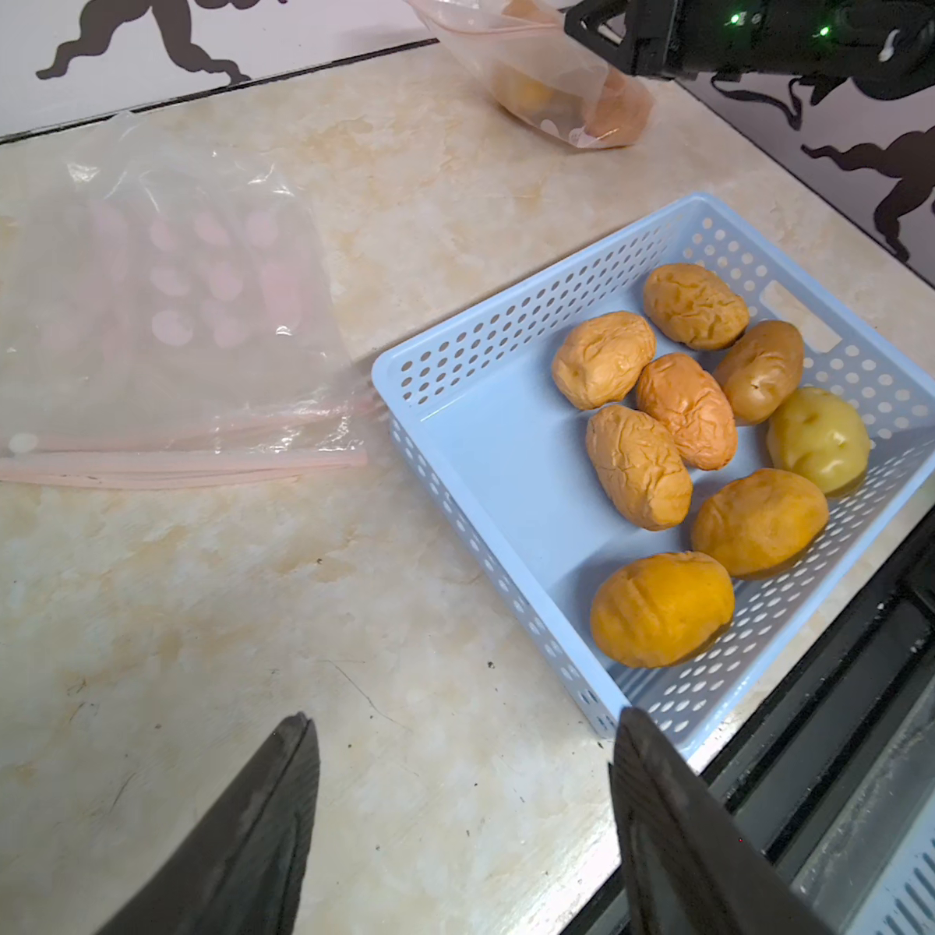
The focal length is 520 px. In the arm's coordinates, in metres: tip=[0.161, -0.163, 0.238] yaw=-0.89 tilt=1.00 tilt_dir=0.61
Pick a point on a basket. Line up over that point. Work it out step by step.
Basket: pixel (480, 364)
Spot straight below the gripper: (412, 767)
Gap right in the image ~ 0.041 m
Gap up in the image ~ 0.246 m
Image right, in the arm's axes = (cos(yaw), sin(yaw)) = (cos(-0.89), sin(-0.89)) = (0.629, -0.777)
Image up, in the arm's axes = (-sin(yaw), cos(yaw)) = (0.777, 0.629)
Move = gap right * image right + gap up * image up = 0.041 * (0.629, -0.777) + 0.246 * (0.777, 0.629) = (0.217, 0.123) m
Target = tip + move = (0.161, -0.163) + (0.217, 0.123) = (0.378, -0.040) m
Distance to move = sqrt(0.217**2 + 0.123**2) = 0.249 m
Lined up before the move (within 0.02 m)? 0.249 >= 0.02, so no
